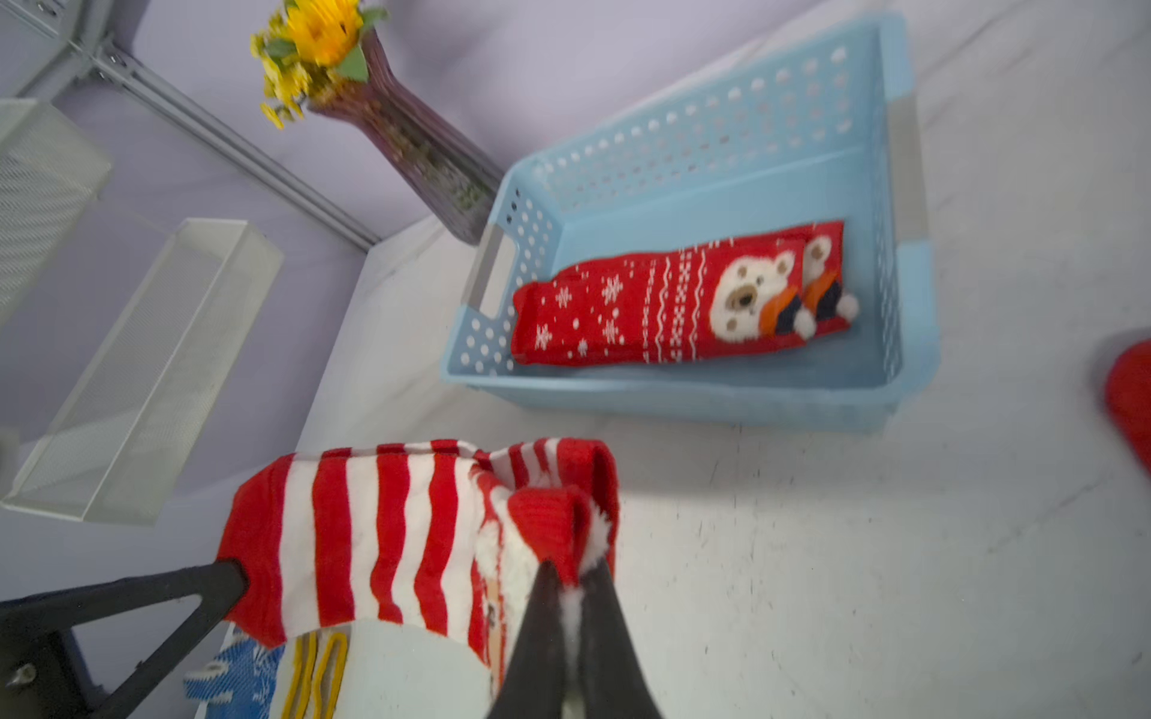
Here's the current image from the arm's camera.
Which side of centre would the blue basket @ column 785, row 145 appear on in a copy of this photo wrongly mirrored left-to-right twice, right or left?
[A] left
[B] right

B

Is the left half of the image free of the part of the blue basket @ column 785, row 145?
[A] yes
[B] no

A

